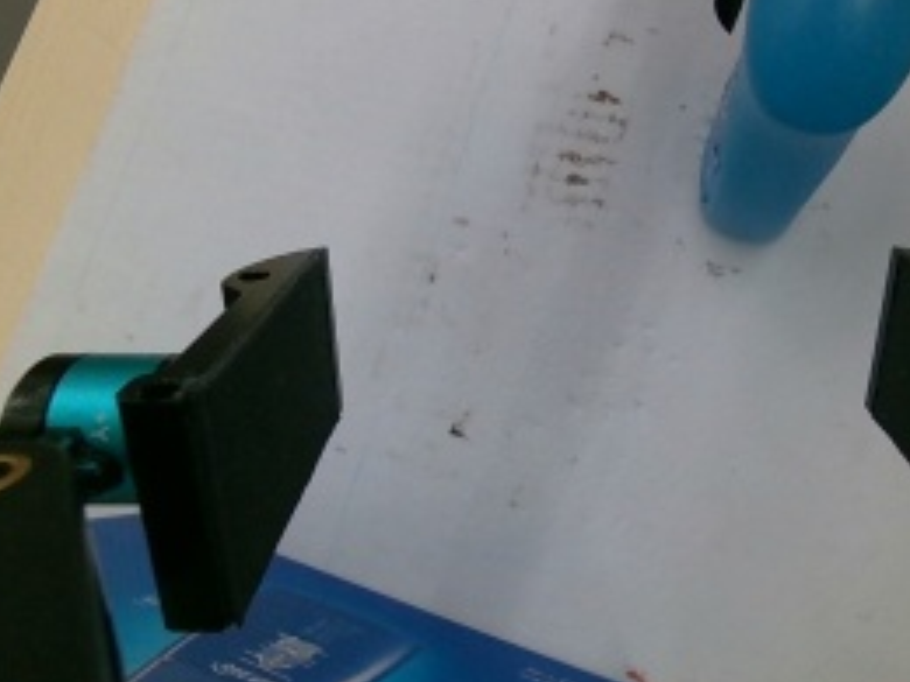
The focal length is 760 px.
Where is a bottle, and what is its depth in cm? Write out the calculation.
Position in the image: (845, 5)
Edges: (746, 26), (908, 71)
Size in the image = √((908 - 746)² + (71 - 26)²) = 168 px
Physical size ≈ 4.6 cm
Depth = focal length · physical size / size in the image = 760 · 4.6 / 168 = 20.8 cm
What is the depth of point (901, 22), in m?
0.20
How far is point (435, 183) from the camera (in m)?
0.39
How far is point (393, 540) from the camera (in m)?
0.36
